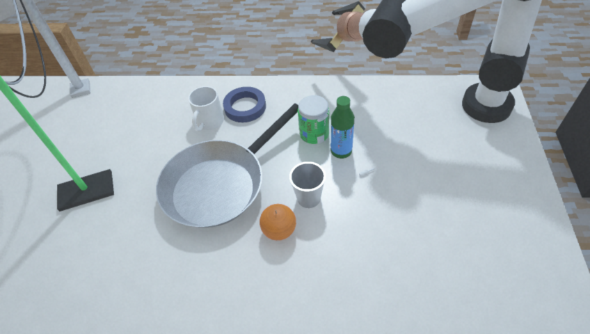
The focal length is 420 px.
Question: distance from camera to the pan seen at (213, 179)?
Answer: 100.4cm

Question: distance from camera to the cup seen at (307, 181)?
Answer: 95.5cm

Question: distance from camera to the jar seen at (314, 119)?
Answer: 98.5cm

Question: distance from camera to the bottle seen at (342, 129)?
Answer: 94.2cm

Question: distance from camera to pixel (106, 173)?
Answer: 102.1cm

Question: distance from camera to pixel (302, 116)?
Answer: 99.8cm

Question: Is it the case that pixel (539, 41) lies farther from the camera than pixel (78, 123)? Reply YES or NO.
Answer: YES

